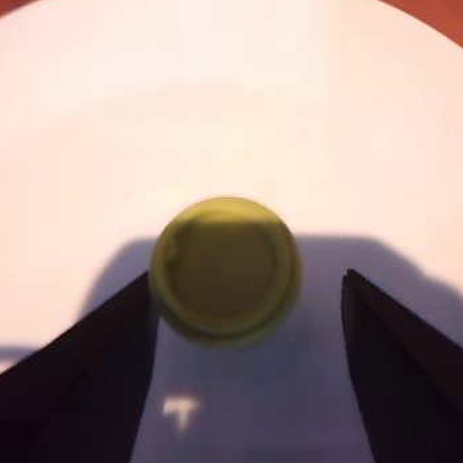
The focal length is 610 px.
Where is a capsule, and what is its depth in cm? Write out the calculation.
Pixel: (226, 270)
Edge pixels: (149, 271), (301, 271)
Span in the image = 301 - 149 = 152 px
Physical span ~ 3.0 cm
Distance from the camera = focal length * physical span / span in the image = 610 * 3.0 / 152 = 12.0 cm
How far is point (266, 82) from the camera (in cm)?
17.5
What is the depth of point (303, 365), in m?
0.14
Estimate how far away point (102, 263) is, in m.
0.16
